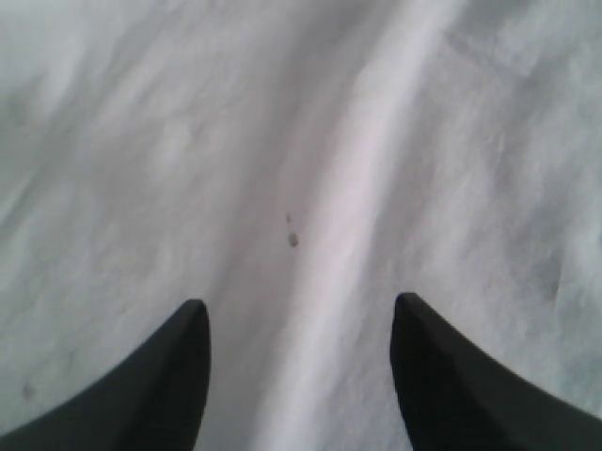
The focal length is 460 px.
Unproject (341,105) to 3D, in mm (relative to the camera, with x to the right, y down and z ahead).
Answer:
(15, -37, 170)

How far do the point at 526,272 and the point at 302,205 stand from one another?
7.8 cm

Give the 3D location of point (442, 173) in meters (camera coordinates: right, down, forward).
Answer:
(0.050, -0.012, 0.164)

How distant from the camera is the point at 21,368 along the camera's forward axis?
0.548ft

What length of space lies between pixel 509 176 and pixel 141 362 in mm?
132

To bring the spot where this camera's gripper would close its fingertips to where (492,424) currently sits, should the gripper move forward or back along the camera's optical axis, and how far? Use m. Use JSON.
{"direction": "back", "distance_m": 0.056}

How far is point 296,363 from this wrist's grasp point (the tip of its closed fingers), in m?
0.038

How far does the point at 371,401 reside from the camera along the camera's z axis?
15.2 centimetres

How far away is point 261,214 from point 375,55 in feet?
0.236

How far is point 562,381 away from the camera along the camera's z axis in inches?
5.80

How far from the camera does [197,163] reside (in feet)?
0.580

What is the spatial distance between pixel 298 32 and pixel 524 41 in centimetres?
8.4

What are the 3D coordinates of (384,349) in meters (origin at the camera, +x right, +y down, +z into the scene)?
(0.028, 0.048, 0.154)

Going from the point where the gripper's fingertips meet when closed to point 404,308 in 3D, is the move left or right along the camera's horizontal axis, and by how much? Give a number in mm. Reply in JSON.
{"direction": "right", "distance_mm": 22}

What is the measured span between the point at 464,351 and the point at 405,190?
83mm

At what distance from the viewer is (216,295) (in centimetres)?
16.3

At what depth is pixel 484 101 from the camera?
167 millimetres

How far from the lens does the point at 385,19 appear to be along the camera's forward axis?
175 mm

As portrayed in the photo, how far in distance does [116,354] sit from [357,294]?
88mm

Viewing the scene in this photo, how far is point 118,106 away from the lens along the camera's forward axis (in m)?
0.187

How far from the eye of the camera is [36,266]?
0.573ft

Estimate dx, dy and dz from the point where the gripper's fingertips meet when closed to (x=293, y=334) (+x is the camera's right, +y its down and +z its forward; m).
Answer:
(-0.004, 0.009, 0.035)
